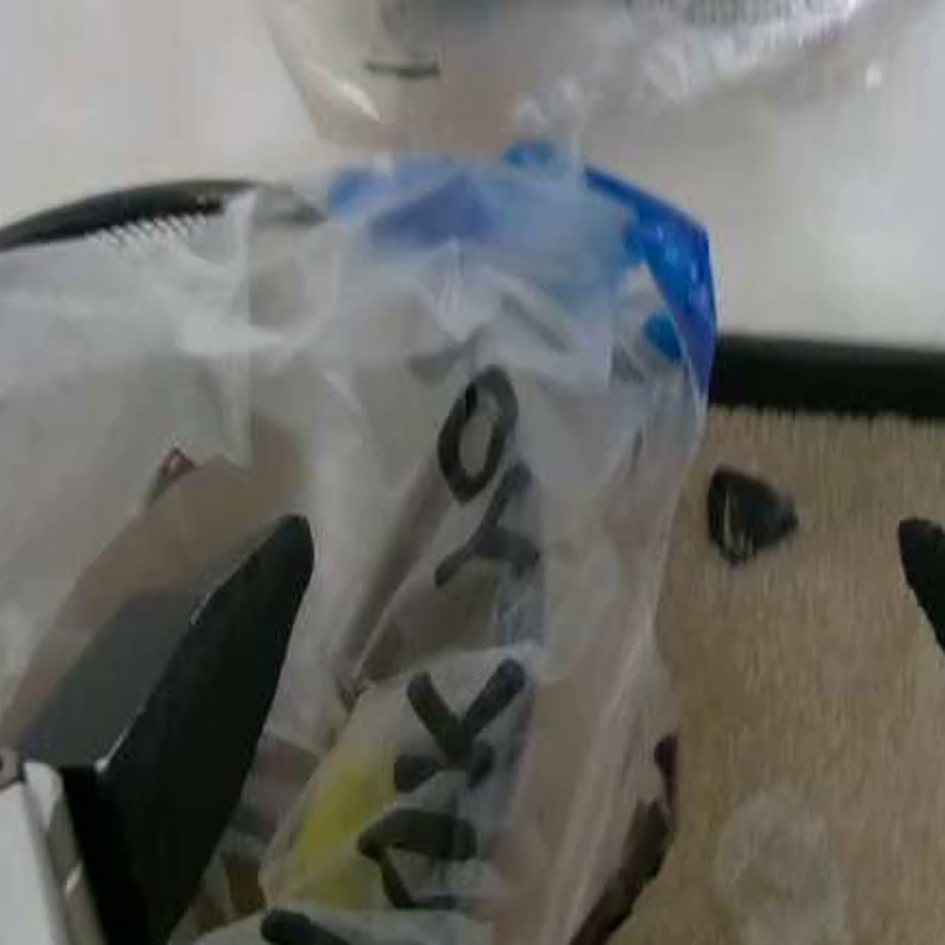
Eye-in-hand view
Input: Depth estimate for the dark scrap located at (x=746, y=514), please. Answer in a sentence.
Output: The camera is separated from the dark scrap located at (x=746, y=514) by 18.4 inches.
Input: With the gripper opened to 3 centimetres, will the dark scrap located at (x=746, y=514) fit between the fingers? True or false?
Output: False
